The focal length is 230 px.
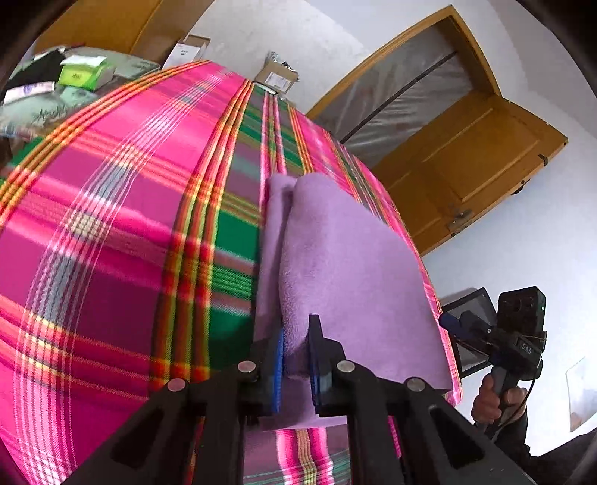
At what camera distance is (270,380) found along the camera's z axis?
7.2 cm

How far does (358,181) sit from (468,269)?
1.077 metres

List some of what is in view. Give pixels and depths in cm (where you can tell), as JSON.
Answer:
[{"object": "green box", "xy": [84, 73]}, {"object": "open wooden door", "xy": [466, 164], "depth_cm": 105.3}]

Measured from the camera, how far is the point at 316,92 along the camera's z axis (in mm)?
1119

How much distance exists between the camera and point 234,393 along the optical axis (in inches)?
2.45

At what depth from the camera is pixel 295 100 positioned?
3.790 ft

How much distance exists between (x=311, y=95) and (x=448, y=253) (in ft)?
4.255

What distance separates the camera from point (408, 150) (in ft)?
5.124

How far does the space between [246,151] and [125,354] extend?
23.6 centimetres

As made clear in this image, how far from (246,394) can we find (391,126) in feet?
6.709

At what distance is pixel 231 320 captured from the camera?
0.415ft

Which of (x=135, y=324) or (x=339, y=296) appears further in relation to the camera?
(x=339, y=296)

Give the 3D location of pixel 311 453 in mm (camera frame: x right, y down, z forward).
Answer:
(9, 117, 104)

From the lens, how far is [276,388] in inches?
2.73

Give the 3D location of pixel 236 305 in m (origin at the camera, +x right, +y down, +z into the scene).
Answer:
(-0.036, 0.026, 0.134)

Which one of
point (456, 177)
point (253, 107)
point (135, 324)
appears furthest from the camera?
point (456, 177)

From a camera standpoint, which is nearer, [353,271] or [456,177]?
[353,271]

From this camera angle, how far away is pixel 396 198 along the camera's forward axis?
4.867 feet
